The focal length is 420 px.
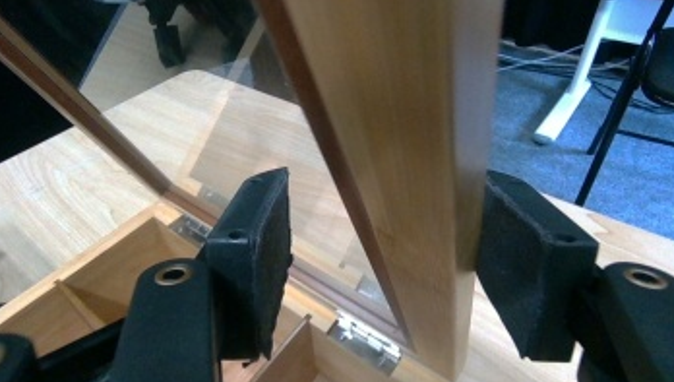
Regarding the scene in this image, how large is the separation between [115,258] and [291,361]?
0.457 ft

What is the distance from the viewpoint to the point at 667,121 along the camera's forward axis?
146.3cm

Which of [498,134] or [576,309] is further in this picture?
[498,134]

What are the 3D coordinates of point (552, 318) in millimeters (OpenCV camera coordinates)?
(39, 23, 75)

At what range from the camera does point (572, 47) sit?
177.6 cm

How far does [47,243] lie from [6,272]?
0.037 metres

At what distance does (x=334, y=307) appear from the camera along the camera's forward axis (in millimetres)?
231

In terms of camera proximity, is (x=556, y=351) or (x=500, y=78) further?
(x=500, y=78)

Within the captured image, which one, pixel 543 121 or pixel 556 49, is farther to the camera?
pixel 556 49

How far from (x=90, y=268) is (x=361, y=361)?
0.179m

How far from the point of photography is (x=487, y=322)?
0.301 m

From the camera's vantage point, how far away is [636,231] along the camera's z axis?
356 mm

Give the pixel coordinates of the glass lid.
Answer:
(394, 127)

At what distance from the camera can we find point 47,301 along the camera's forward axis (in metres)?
0.249

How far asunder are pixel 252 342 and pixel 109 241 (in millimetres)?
241

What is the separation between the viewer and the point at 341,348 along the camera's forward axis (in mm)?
220

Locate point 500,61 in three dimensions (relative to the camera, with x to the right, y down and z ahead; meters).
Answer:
(0.715, -0.567, 1.819)

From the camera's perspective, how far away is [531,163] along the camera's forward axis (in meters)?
1.342
